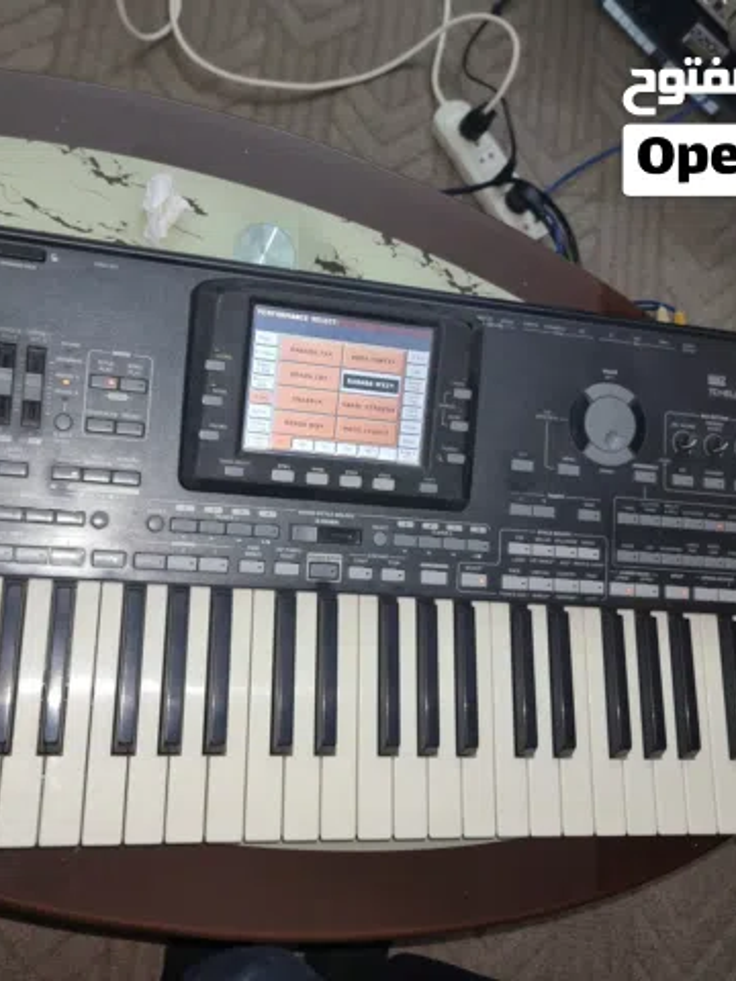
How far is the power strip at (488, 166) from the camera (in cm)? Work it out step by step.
Opposite edges: (443, 100), (536, 239)
True size ≈ 23.7 cm
Size in pixels = sqrt((536 - 443)^2 + (239 - 100)^2) = 167 px
Focal length ≈ 910 px
Distance = focal length * true size / size in pixels = 910 * 23.7 / 167 = 129.1 cm
